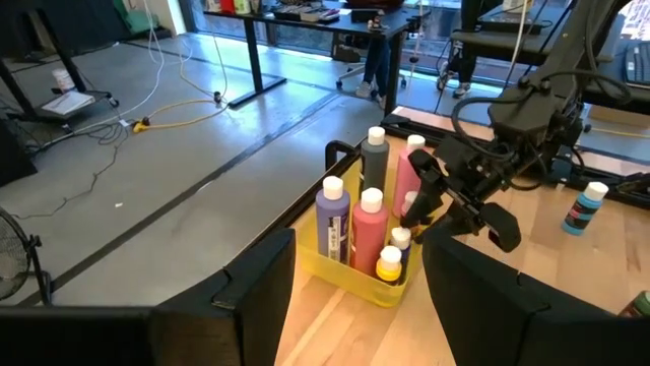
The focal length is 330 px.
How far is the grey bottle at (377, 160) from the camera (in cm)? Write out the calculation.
Real span ≈ 4.6 cm
Edges: (361, 160), (387, 161)
Span in pixels = √((387 − 361)² + (161 − 160)²) = 26 px
Depth = focal length × real span ÷ span in pixels = 330 × 4.6 ÷ 26 = 58.4 cm
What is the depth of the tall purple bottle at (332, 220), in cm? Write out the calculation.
Real span ≈ 4.3 cm
Edges: (317, 220), (347, 220)
Span in pixels = 347 − 317 = 30 px
Depth = focal length × real span ÷ span in pixels = 330 × 4.3 ÷ 30 = 47.3 cm
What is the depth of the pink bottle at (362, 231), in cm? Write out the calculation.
Real span ≈ 4.6 cm
Edges: (351, 231), (385, 232)
Span in pixels = √((385 − 351)² + (232 − 231)²) = 34 px
Depth = focal length × real span ÷ span in pixels = 330 × 4.6 ÷ 34 = 44.6 cm
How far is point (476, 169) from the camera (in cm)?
39.4
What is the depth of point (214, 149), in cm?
241.0
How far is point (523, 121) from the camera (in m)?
0.361
